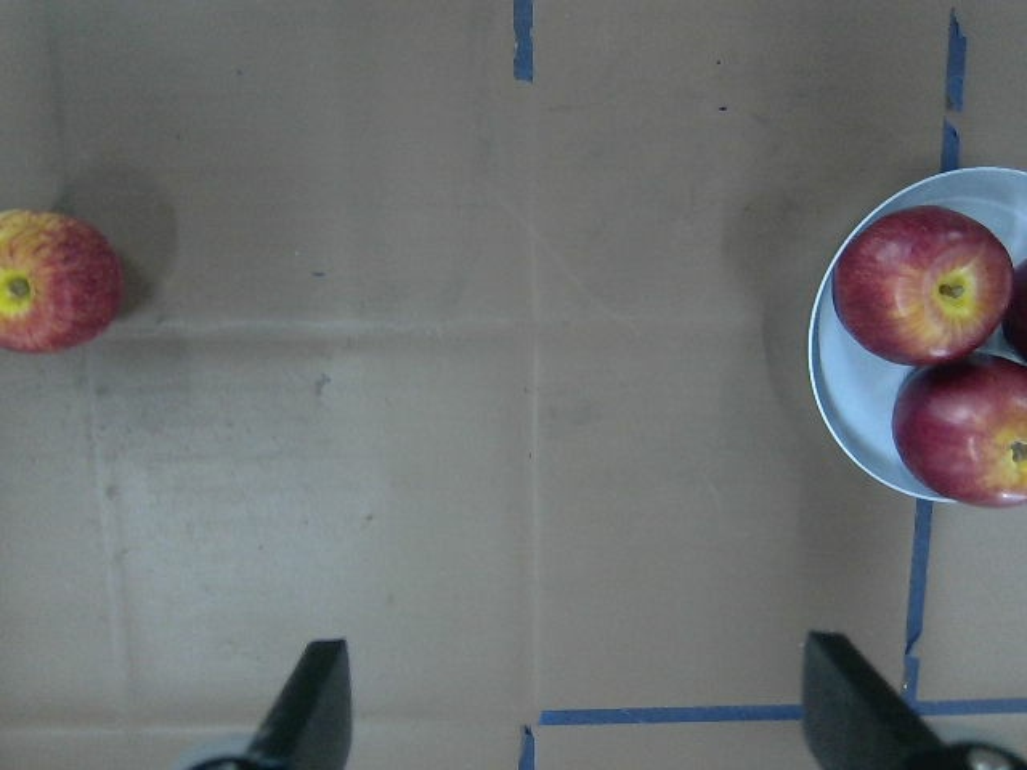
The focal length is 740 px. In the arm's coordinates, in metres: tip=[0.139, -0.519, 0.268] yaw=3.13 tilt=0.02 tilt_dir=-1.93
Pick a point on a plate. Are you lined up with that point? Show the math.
Plate: at (854, 384)
Going straight down, the gripper lands at: (536, 452)
Error right in the picture ≈ 0.180 m
Error up in the picture ≈ 0.038 m
Picture right, in the arm's axes = (cos(yaw), sin(yaw)) = (cos(3.13), sin(3.13)) = (-1.000, 0.012)
Picture up, in the arm's axes = (-sin(yaw), cos(yaw)) = (-0.012, -1.000)
Move = error right × picture right + error up × picture up = 0.180 × (-1.000, 0.012) + 0.038 × (-0.012, -1.000) = (-0.180, -0.036) m
Target = tip + move = (0.139, -0.519) + (-0.180, -0.036) = (-0.041, -0.555) m
Length of the move = √((-0.180)² + (-0.036)²) = 0.184 m
Lined up (within 0.02 m)? 0.184 ≥ 0.02, so no
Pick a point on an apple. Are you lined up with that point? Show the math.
Apple: at (925, 276)
Going straight down, the gripper lands at: (536, 452)
Error right in the picture ≈ 0.182 m
Error up in the picture ≈ 0.093 m
Picture right, in the arm's axes = (cos(yaw), sin(yaw)) = (cos(3.13), sin(3.13)) = (-1.000, 0.012)
Picture up, in the arm's axes = (-sin(yaw), cos(yaw)) = (-0.012, -1.000)
Move = error right × picture right + error up × picture up = 0.182 × (-1.000, 0.012) + 0.093 × (-0.012, -1.000) = (-0.183, -0.091) m
Target = tip + move = (0.139, -0.519) + (-0.183, -0.091) = (-0.044, -0.610) m
Length of the move = √((-0.183)² + (-0.091)²) = 0.204 m
Lined up (within 0.02 m)? 0.204 ≥ 0.02, so no
